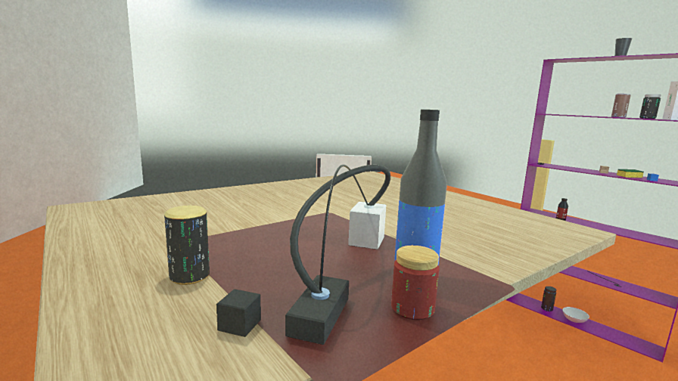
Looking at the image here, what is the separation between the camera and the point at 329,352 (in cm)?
47.2

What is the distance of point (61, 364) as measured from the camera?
435mm

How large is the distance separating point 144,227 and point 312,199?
0.52m

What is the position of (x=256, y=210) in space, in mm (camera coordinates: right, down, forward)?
(-231, 56, 1054)

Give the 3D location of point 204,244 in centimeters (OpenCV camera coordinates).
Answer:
(-22.7, 9.1, 63.2)

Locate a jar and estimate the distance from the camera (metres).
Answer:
(415, 282), 0.530 metres

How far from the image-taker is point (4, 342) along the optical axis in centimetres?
190.0

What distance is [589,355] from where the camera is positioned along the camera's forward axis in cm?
196.3

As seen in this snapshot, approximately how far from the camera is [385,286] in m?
0.65

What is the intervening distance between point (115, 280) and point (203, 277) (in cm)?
14.7

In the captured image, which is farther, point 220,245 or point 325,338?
point 220,245

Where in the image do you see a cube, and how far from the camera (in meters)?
(238,312), 0.489 meters

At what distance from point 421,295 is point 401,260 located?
2.24 inches

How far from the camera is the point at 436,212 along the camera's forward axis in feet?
1.98

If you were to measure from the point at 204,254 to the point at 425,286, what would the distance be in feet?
1.20

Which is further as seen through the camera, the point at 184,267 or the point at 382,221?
the point at 382,221

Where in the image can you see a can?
[187, 244]

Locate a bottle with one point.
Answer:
(422, 190)

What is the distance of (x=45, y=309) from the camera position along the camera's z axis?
0.54m

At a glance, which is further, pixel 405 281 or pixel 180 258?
pixel 180 258

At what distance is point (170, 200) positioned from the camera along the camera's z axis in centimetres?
112.0
